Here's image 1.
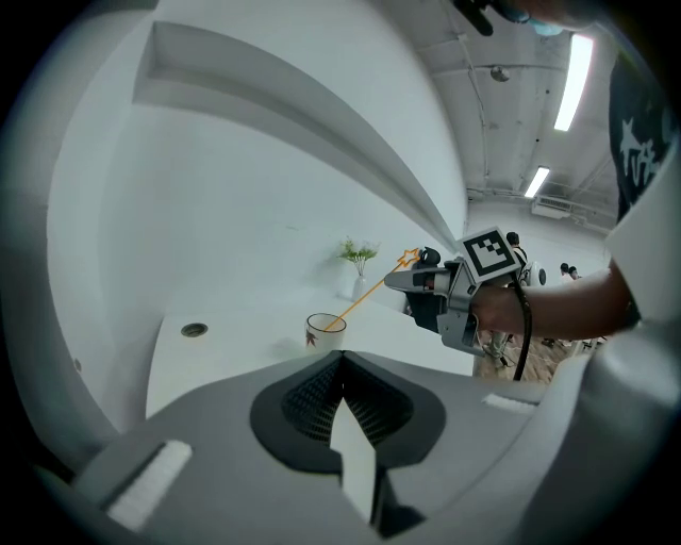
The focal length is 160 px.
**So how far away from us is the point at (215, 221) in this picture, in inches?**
around 14.3 in

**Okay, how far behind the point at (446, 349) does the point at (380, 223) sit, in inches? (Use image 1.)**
around 20.0 in

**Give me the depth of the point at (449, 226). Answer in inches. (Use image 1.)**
around 70.5 in

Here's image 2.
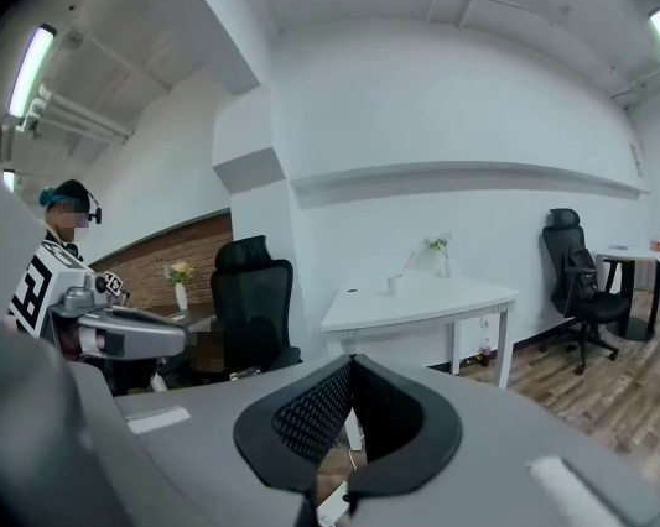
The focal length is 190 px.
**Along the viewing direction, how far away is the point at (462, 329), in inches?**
around 42.7 in

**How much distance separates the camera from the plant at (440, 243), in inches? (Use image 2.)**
around 39.1 in

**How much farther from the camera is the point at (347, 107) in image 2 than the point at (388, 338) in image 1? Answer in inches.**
21.4 in

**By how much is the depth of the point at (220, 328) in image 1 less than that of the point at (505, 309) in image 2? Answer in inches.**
8.2 in

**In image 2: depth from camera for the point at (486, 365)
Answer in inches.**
around 41.3 in

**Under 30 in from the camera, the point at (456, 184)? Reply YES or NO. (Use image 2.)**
NO

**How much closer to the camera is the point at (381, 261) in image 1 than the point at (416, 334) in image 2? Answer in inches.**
6.5 in

